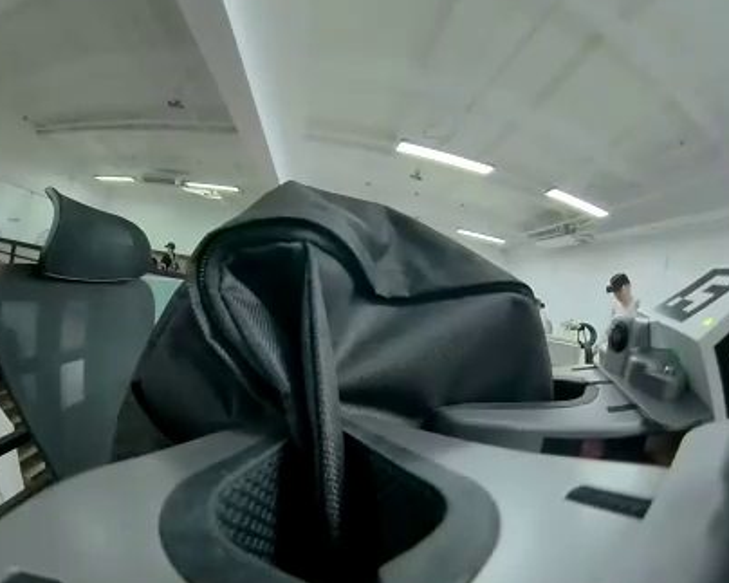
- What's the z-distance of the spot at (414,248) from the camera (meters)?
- 0.16 m
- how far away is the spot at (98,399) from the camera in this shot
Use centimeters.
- 35 cm
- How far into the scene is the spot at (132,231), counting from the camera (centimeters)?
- 51 cm
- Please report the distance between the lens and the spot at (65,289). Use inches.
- 12 in
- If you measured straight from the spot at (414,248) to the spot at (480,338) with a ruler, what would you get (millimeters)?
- 65 mm
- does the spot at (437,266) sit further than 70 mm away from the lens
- yes
